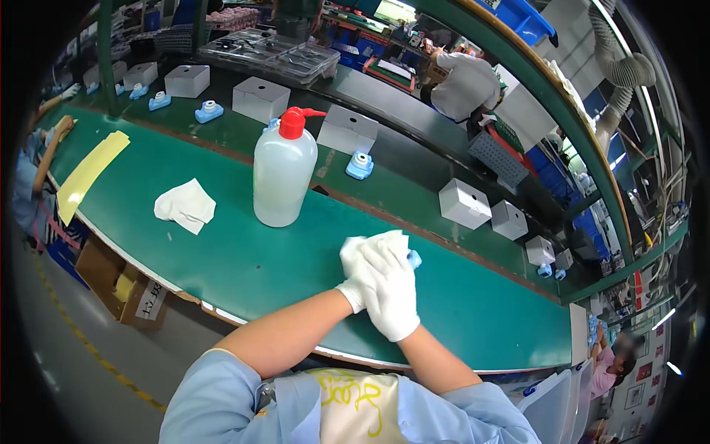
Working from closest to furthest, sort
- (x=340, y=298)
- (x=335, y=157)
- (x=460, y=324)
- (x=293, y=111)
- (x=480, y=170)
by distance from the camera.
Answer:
(x=293, y=111) → (x=340, y=298) → (x=460, y=324) → (x=335, y=157) → (x=480, y=170)

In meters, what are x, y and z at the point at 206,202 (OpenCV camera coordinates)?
(-0.300, -0.059, 0.370)

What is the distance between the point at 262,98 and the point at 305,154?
329mm

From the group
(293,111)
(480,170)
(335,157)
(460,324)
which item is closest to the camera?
(293,111)

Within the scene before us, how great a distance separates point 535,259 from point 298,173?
3.288 feet

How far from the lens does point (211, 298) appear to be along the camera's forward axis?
0.315m

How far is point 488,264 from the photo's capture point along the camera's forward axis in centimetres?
60.8

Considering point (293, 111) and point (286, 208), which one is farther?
point (286, 208)

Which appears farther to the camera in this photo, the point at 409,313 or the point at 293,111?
the point at 409,313

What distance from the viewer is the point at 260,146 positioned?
0.931 ft

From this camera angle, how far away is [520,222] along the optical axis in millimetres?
699

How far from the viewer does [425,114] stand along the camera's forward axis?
0.945m

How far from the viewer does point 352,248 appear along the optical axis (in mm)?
367

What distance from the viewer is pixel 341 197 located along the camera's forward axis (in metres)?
0.511

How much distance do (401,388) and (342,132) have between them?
0.557m

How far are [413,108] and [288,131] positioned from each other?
909mm

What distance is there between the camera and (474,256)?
0.597m

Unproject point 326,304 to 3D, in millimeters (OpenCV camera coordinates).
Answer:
(-50, 111, 334)

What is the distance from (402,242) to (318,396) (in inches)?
10.35

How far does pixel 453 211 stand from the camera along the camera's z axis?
0.604m

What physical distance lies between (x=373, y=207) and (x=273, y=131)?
0.307 m

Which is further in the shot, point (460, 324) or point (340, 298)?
point (460, 324)

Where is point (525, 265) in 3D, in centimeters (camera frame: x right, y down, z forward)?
(67.3, 13.5, 73.5)
